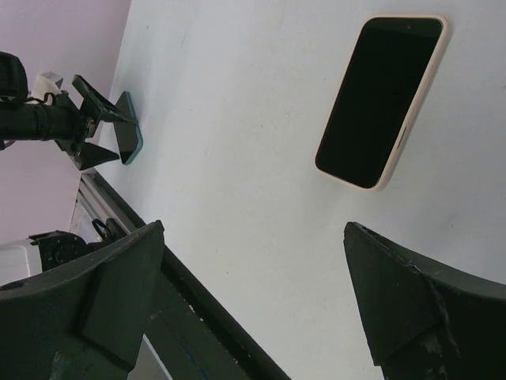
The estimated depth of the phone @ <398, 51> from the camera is 0.260 m.
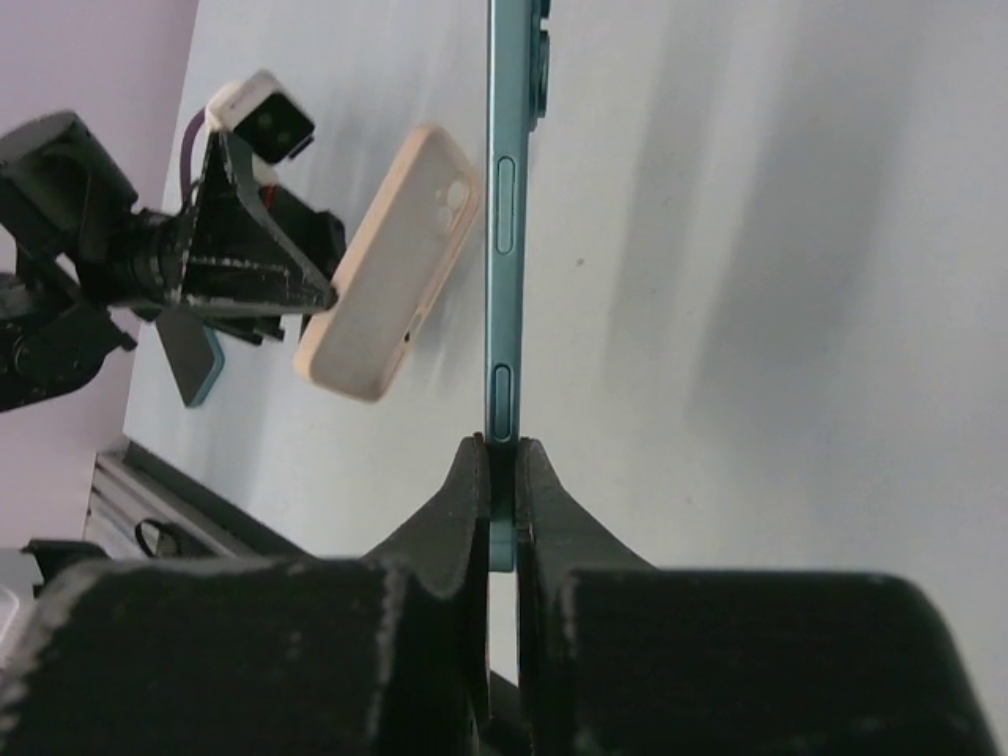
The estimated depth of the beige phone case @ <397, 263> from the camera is 0.333 m.
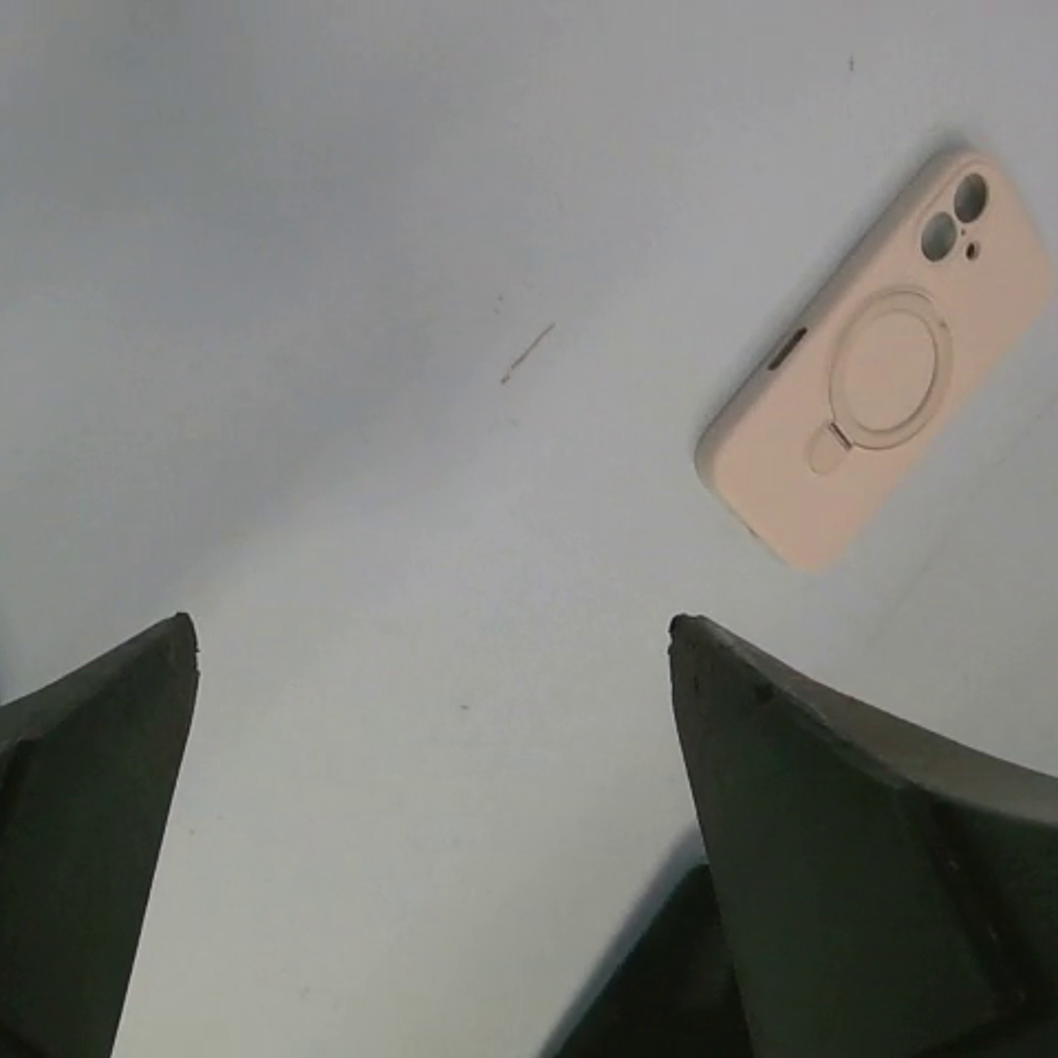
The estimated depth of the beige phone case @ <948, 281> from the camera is 0.308 m.
